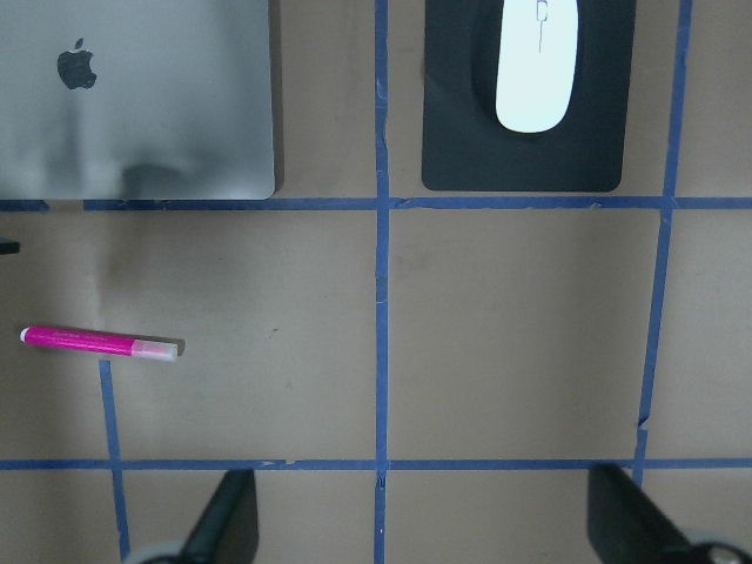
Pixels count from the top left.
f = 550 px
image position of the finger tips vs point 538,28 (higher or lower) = lower
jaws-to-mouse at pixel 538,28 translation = 10.7 centimeters right, then 21.8 centimeters up, then 27.4 centimeters forward
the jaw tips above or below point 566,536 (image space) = above
